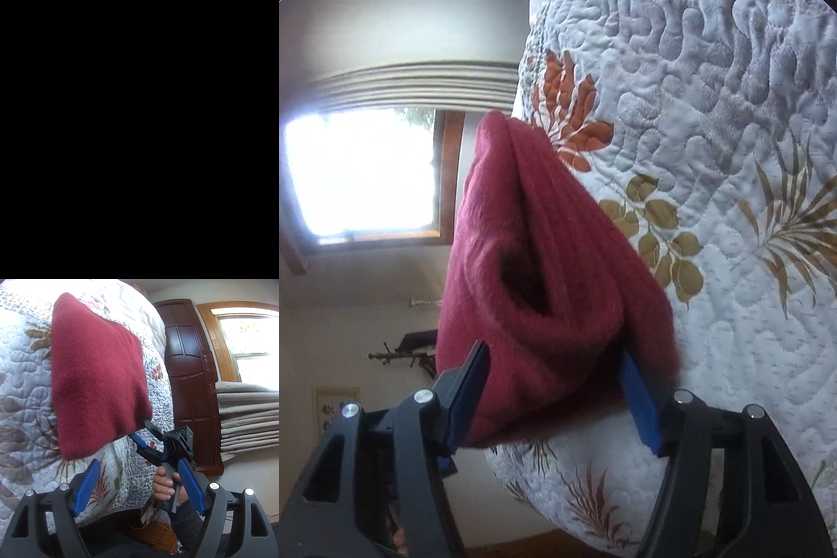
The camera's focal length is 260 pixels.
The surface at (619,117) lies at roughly 16.5 centimetres from the camera.
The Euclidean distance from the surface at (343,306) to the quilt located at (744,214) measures 370.6 centimetres.
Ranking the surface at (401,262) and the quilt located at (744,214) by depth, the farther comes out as the surface at (401,262).
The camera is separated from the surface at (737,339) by 11.3 centimetres.
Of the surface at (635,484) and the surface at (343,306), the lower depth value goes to the surface at (635,484).
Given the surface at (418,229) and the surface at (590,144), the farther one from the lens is the surface at (418,229).
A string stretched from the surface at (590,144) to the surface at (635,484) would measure 24.9 centimetres.
